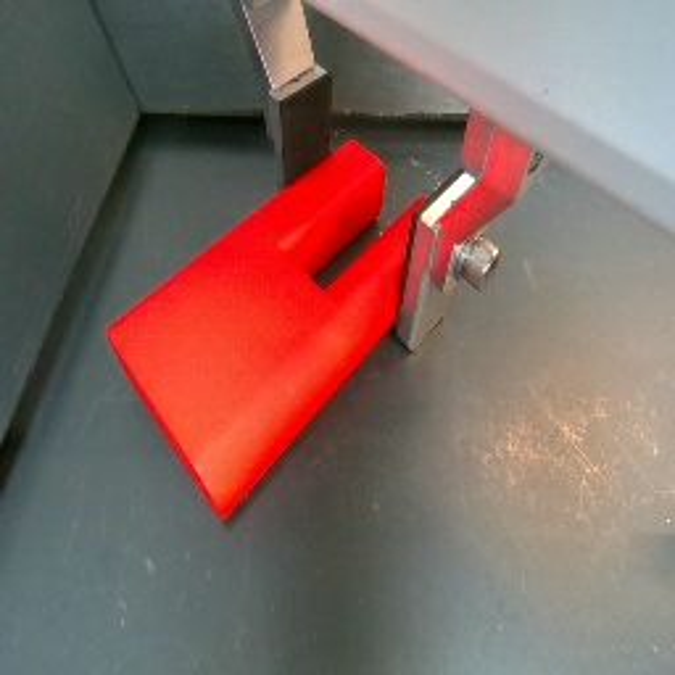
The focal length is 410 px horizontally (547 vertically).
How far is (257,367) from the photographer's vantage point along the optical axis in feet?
0.382

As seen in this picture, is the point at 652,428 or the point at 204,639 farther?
the point at 652,428

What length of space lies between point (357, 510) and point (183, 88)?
6.10 inches

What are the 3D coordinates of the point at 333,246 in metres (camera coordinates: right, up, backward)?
(0.002, 0.027, -0.159)

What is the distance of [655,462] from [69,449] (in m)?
0.168

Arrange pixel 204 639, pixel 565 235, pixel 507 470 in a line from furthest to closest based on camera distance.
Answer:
pixel 565 235 → pixel 507 470 → pixel 204 639

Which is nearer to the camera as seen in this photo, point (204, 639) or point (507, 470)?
point (204, 639)

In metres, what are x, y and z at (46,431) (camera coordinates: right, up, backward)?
(-0.082, -0.020, -0.118)

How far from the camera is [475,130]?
0.347ft

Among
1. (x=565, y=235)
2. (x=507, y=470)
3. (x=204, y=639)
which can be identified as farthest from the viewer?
(x=565, y=235)

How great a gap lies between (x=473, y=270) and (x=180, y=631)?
0.338 feet

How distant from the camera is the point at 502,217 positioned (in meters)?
0.168

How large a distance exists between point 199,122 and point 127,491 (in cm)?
13.8

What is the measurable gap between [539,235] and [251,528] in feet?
0.447

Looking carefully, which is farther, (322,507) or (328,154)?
(328,154)

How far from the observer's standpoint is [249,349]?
0.391ft

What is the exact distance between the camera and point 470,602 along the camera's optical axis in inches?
3.94

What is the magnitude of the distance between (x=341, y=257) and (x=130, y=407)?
3.44 inches

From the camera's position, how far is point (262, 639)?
0.312ft

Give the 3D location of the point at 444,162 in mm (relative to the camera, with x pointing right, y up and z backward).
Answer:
(52, 60, -185)

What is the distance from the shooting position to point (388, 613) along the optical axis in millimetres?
98

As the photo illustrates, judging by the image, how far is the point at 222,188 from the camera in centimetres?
17.3

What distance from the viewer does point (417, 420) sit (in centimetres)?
12.3
